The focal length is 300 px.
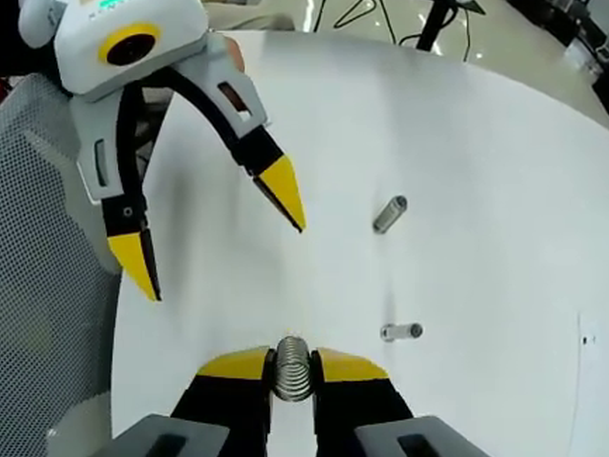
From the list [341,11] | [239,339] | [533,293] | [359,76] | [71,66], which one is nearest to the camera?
[71,66]

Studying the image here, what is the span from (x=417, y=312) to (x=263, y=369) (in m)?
0.211

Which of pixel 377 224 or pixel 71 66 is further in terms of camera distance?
pixel 377 224

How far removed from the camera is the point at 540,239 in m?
0.307

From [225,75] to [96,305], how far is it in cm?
24.9

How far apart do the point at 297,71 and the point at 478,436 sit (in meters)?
0.498

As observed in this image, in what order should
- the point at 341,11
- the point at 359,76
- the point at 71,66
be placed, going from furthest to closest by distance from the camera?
1. the point at 341,11
2. the point at 359,76
3. the point at 71,66

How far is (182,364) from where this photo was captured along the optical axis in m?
0.226

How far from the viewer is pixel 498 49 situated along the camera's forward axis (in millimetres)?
1847

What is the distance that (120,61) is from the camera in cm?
9.3

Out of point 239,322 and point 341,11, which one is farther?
point 341,11

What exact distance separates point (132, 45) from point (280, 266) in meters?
0.214

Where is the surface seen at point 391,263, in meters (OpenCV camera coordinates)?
(0.084, 0.034, 0.277)

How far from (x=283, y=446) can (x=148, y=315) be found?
0.554 feet

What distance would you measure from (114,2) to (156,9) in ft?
0.057

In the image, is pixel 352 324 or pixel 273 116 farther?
pixel 273 116

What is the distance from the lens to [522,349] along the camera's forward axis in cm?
25.3

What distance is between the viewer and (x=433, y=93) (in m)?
0.377

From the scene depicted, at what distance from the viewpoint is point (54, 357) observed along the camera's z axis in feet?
0.590

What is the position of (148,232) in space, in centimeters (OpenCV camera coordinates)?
(-9.2, 0.3, 16.0)

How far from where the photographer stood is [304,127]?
32.8 cm

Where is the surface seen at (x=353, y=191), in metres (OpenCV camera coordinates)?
(0.051, -0.037, 0.302)

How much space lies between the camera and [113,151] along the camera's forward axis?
0.135m
